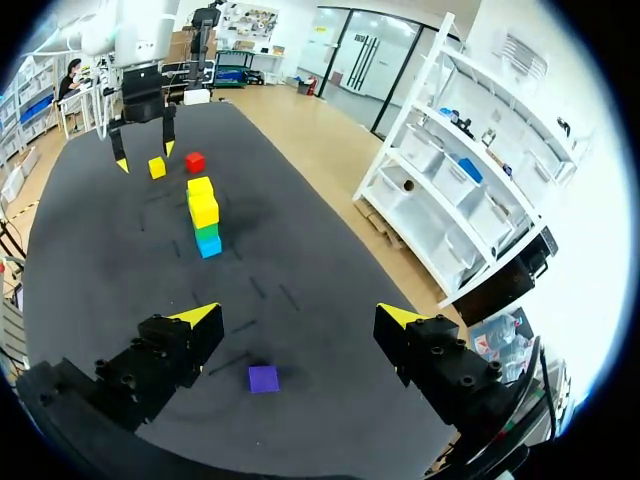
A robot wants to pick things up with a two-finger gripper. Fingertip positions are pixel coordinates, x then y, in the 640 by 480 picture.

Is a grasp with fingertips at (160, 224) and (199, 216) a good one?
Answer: No

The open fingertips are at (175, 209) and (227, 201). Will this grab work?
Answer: Yes

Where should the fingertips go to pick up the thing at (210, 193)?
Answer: [[183, 216], [221, 207]]

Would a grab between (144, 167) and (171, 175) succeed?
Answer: Yes

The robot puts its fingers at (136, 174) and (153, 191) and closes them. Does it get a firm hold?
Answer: No

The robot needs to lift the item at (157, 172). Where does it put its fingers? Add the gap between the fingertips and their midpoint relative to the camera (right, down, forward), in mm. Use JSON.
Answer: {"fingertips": [[146, 175], [168, 166]], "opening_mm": 54, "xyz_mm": [-307, -128, 344]}

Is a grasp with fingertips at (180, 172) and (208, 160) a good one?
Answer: Yes

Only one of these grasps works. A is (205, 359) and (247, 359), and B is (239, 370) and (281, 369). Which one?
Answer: B

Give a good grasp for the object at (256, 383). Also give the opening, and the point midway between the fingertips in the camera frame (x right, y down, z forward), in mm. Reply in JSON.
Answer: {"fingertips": [[239, 379], [283, 377]], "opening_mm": 52, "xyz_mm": [-52, 169, 198]}

